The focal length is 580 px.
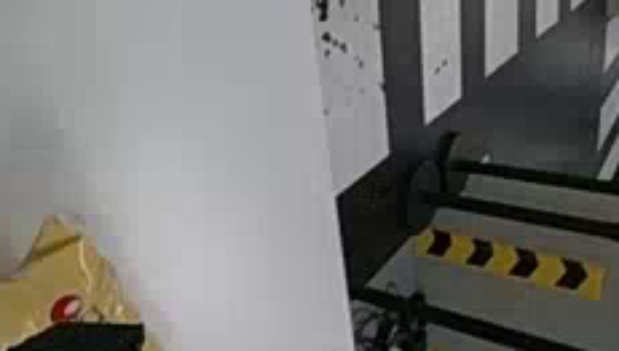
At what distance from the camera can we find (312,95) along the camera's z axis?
52.5cm

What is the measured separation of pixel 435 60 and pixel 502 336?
131.7 centimetres

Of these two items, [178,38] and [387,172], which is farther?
[387,172]

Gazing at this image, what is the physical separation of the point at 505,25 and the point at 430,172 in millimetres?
1184

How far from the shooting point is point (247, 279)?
496 mm

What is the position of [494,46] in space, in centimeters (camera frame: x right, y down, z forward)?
(100.9, -70.2, 305.8)

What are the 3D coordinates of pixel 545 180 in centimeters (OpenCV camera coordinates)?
(106.0, 2.5, 252.5)

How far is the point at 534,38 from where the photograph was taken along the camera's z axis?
12.028ft

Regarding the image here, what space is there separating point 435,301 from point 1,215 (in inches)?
98.69

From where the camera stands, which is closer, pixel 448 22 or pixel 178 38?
pixel 178 38

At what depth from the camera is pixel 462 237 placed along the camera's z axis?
2493 millimetres

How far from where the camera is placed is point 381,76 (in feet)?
6.979

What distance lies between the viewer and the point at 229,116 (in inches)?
17.56

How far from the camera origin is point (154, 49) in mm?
382

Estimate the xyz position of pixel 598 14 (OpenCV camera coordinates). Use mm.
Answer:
(2819, -1567, 5339)

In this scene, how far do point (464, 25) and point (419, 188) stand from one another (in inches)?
33.51

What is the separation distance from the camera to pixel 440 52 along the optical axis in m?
2.515

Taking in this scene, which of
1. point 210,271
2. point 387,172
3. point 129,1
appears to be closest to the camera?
point 129,1

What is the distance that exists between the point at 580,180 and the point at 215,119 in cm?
237.2

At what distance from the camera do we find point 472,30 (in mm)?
2761

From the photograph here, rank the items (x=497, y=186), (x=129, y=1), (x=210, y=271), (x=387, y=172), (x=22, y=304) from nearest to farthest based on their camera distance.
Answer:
(x=22, y=304)
(x=129, y=1)
(x=210, y=271)
(x=387, y=172)
(x=497, y=186)

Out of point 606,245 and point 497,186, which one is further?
point 497,186

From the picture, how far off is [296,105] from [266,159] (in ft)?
0.184
